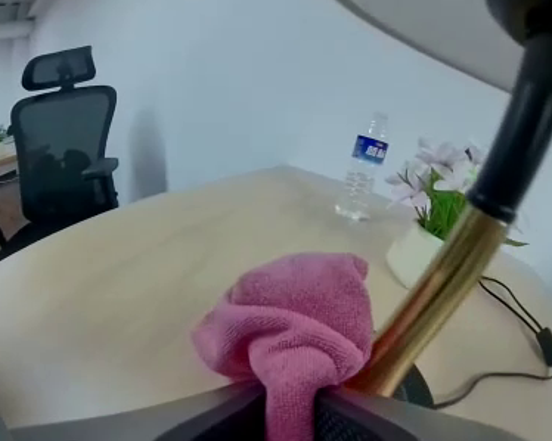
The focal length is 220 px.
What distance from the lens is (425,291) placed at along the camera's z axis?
65 mm

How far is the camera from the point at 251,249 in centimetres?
28.3

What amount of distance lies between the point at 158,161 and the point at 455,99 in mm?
1376

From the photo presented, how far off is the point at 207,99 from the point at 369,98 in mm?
681

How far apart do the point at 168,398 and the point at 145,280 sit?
125 millimetres

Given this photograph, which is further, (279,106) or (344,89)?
(279,106)

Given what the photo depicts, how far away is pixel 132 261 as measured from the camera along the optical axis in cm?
22.4

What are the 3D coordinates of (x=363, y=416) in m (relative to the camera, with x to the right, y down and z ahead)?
(0.029, 0.064, 0.051)

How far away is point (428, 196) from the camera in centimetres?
22.1

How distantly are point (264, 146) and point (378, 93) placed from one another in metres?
0.457

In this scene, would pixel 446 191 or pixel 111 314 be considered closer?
pixel 111 314

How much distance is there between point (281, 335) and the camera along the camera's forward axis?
0.087m

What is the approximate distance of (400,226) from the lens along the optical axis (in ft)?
1.584

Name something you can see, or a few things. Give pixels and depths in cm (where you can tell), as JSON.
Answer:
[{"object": "cord", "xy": [535, 328]}, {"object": "brass stem", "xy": [447, 282], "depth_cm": 5.8}]

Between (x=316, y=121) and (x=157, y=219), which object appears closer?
(x=157, y=219)

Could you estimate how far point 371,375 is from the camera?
89 millimetres

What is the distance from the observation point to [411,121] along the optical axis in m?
0.639

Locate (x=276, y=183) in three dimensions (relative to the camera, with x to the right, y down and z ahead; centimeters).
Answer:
(0.1, -9.8, 59.8)
